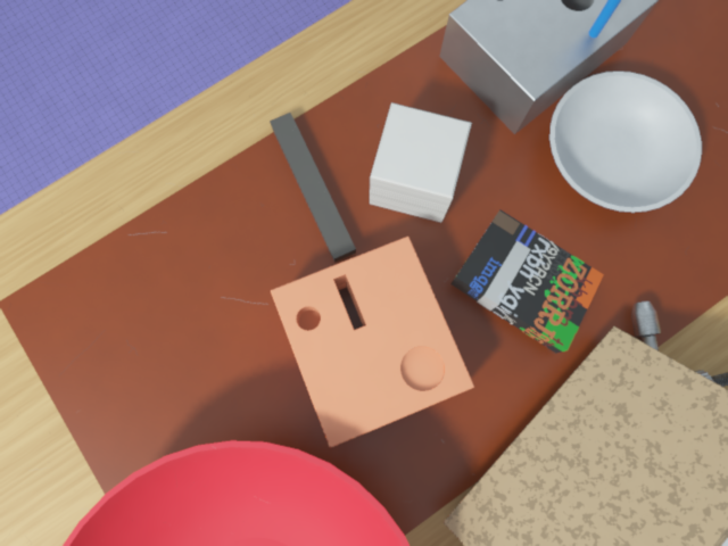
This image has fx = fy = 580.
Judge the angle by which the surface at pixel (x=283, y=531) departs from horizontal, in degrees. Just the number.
11
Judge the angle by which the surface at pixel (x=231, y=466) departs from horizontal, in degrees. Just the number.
54
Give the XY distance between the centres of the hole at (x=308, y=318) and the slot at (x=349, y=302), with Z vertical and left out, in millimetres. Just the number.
26
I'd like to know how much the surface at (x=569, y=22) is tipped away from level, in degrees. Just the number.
0
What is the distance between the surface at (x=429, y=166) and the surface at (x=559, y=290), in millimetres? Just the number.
116
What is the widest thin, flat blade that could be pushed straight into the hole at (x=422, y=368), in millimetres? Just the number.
25
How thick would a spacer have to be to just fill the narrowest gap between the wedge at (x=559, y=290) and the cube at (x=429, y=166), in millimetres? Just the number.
28
